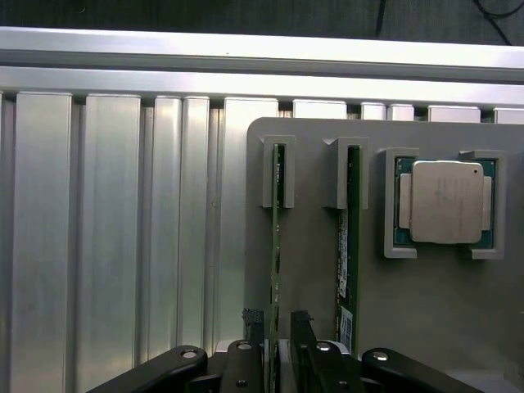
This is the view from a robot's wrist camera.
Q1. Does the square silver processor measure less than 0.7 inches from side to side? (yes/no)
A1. No

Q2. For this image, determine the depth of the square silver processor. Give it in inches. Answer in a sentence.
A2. It's roughly 6.6 inches from the lens.

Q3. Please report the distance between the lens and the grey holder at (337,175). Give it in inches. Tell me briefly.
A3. Maybe 6.2 inches.

